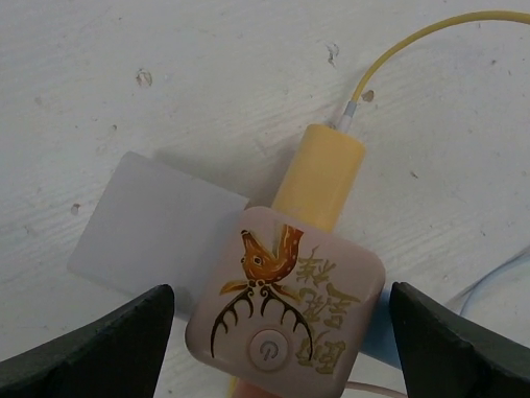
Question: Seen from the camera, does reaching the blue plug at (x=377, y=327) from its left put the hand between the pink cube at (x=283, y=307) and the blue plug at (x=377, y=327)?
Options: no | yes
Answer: yes

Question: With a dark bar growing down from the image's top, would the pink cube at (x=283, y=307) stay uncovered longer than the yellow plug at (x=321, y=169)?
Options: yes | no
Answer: yes

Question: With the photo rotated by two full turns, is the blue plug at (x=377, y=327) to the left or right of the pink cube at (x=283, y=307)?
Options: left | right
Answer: right

